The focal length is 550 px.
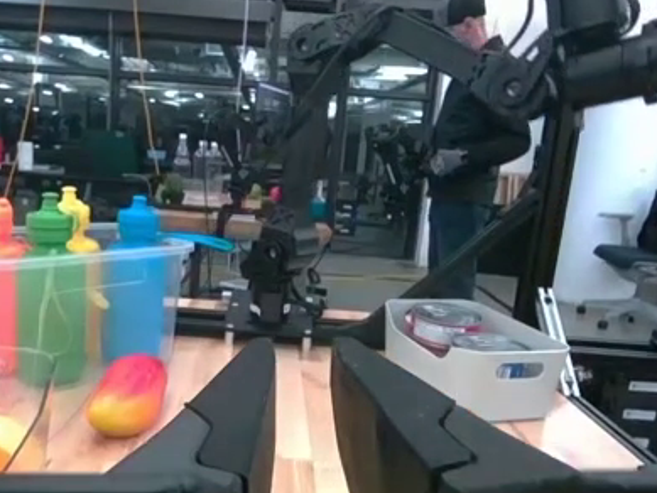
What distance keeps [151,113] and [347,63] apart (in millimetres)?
3983

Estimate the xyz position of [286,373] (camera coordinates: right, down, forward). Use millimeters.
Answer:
(-54, 158, 670)

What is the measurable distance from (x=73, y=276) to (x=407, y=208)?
4.13 m

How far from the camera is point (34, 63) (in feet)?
13.77

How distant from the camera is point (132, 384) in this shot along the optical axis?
0.49 metres

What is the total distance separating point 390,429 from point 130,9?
187.79 inches

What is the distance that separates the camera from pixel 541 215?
0.79 metres

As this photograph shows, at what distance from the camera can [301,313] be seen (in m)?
0.80

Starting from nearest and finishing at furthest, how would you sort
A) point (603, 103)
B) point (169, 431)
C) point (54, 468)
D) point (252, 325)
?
point (169, 431)
point (54, 468)
point (603, 103)
point (252, 325)

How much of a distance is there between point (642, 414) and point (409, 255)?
3.75m

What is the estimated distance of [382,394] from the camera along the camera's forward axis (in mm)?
81

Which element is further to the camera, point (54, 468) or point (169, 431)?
point (54, 468)

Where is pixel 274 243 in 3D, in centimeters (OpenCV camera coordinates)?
(-7.5, -0.3, 74.2)

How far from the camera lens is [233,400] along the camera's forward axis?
75 mm

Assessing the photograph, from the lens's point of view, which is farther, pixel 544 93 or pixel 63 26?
pixel 63 26

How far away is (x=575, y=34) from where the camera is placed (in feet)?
1.84

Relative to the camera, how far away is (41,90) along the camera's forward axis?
4.24m

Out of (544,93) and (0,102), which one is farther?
(0,102)

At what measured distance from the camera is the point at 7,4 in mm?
4061

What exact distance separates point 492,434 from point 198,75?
459.7 cm

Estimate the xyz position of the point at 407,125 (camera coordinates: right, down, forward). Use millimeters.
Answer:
(599, -936, 4414)

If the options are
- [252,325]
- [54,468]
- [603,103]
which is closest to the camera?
[54,468]

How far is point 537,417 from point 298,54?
1.652 feet
